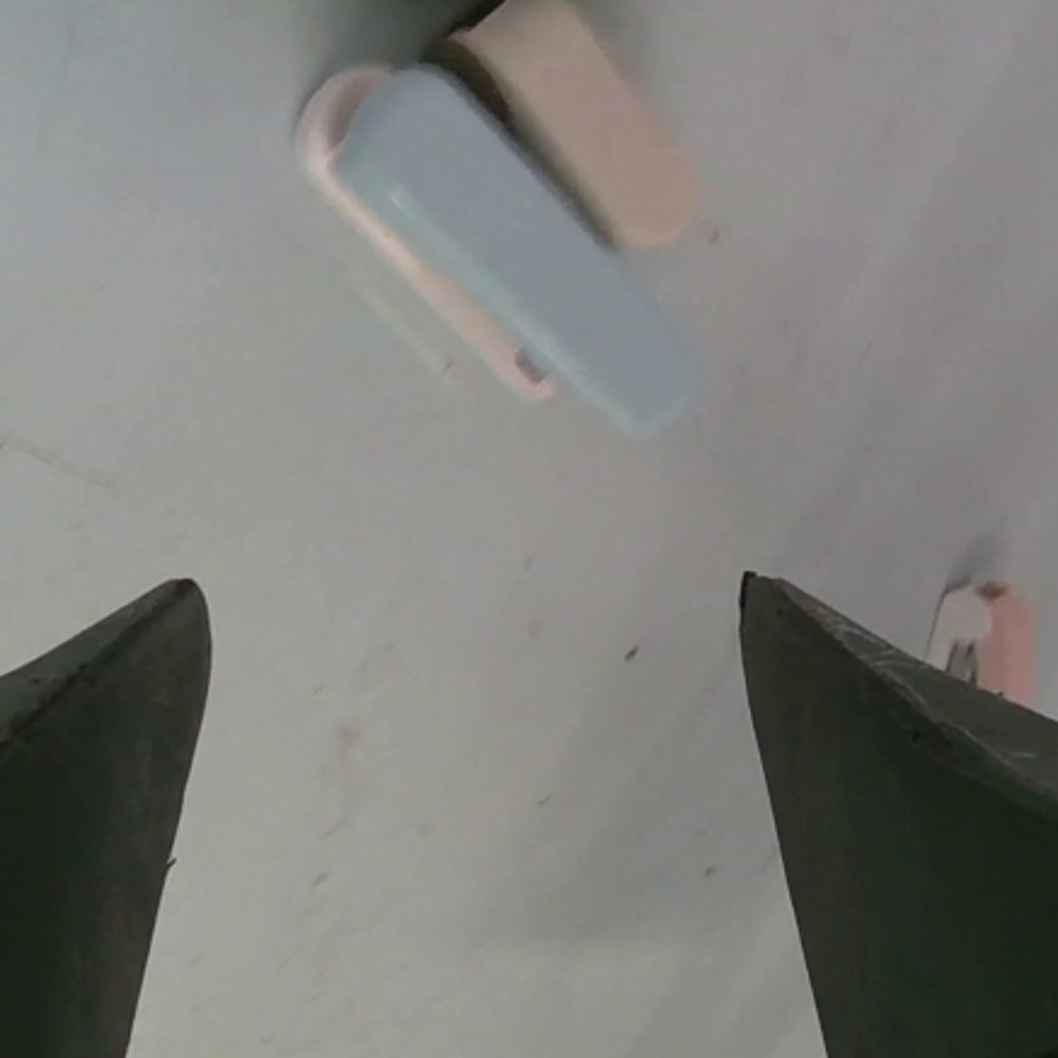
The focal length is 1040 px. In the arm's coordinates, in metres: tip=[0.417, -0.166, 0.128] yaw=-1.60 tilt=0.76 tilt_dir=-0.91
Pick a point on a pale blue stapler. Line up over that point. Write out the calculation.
Pale blue stapler: at (509, 265)
Going straight down, the gripper lands at: (169, 386)
Offset right in the picture ≈ 0.062 m
Offset up in the picture ≈ 0.028 m
Picture right, in the arm's axes = (cos(yaw), sin(yaw)) = (cos(-1.60), sin(-1.60)) = (-0.029, -1.000)
Picture up, in the arm's axes = (-sin(yaw), cos(yaw)) = (1.000, -0.029)
Move = offset right × picture right + offset up × picture up = 0.062 × (-0.029, -1.000) + 0.028 × (1.000, -0.029) = (0.026, -0.063) m
Target = tip + move = (0.417, -0.166) + (0.026, -0.063) = (0.443, -0.229) m
Length of the move = √(0.026² + (-0.063)²) = 0.068 m
Already lined up (within 0.02 m)? 0.068 ≥ 0.02, so no
